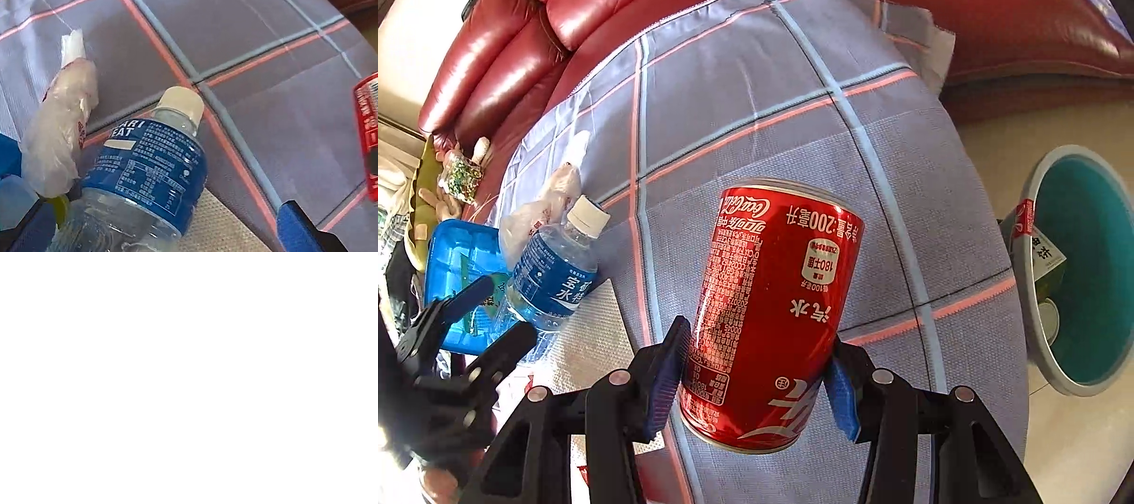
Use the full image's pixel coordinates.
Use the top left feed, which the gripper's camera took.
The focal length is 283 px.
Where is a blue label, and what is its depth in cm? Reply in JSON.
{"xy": [146, 165], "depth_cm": 13.5}
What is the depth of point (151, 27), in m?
0.26
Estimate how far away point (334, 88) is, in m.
0.24
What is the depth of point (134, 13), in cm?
27.4
